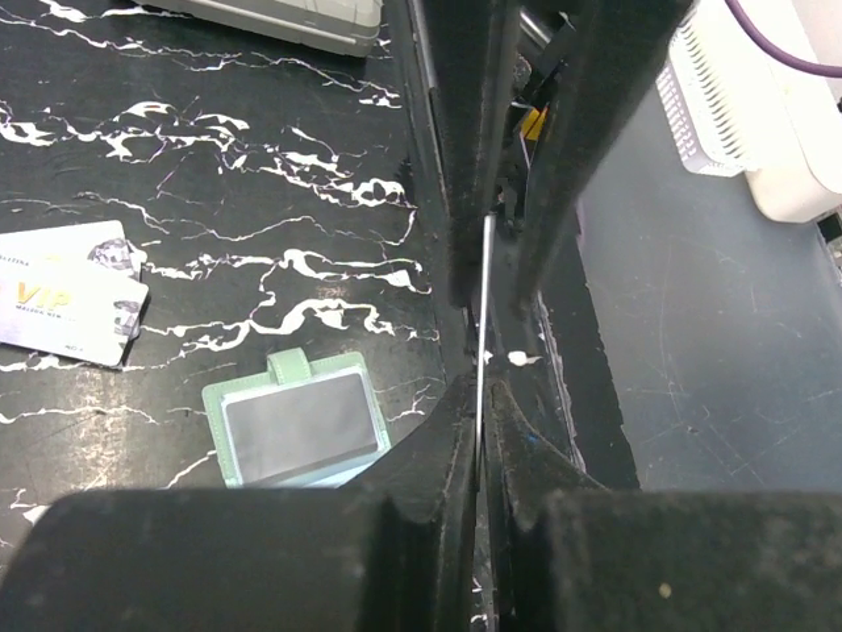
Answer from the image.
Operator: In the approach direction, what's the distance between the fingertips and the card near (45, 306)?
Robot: About 133 millimetres.
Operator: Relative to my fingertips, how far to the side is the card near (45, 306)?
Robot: Left by 254 millimetres.
